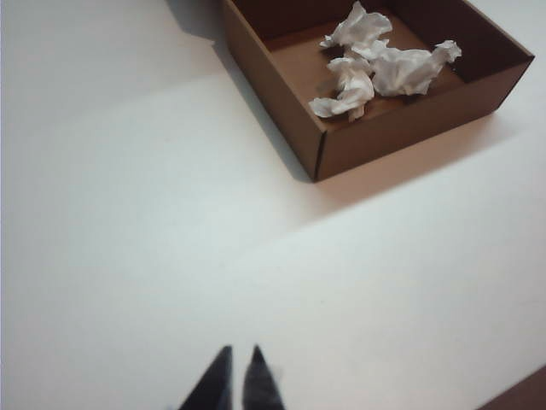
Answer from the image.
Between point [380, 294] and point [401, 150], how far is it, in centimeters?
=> Around 13.6 cm, point to point.
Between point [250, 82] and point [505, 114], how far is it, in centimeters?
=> Around 24.6 cm, point to point.
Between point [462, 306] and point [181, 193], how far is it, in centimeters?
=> Around 22.8 cm, point to point.
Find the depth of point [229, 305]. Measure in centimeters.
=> Around 26.9 cm.
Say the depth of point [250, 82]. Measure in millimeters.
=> Depth: 374 mm.
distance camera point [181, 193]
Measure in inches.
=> It's roughly 12.3 in from the lens.
